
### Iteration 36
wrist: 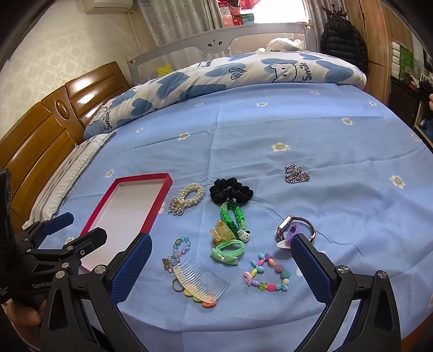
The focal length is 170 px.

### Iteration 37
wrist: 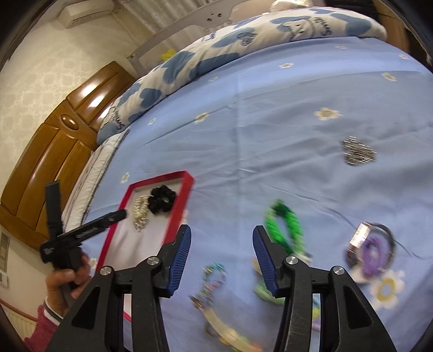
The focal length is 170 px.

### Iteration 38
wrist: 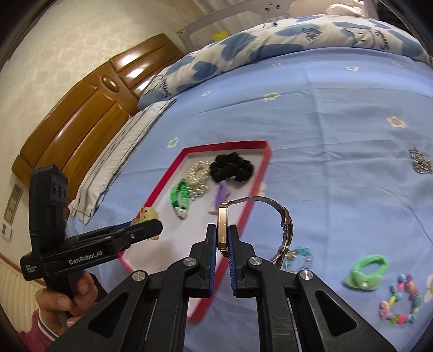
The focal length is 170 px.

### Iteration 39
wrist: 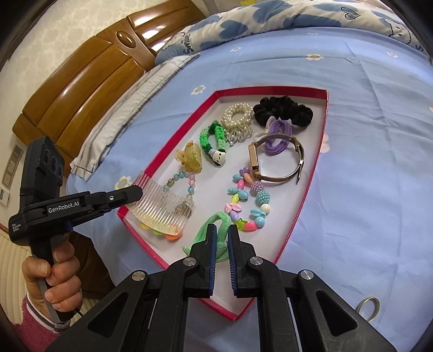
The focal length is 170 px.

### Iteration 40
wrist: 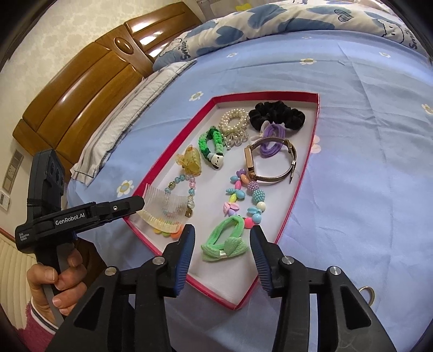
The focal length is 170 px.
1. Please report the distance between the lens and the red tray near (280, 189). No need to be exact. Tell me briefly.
Approximately 17 cm.
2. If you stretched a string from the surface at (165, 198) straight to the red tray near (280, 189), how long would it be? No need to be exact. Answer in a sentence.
They're about 15 cm apart.
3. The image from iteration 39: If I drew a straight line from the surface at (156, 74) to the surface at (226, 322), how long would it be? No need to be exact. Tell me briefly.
83 cm or so.
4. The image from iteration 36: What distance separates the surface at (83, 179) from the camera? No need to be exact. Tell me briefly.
Roughly 59 cm.
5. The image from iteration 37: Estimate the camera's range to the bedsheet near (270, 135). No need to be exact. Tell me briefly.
29 cm from the camera.
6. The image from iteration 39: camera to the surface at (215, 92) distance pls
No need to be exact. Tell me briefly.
Depth: 30 cm.
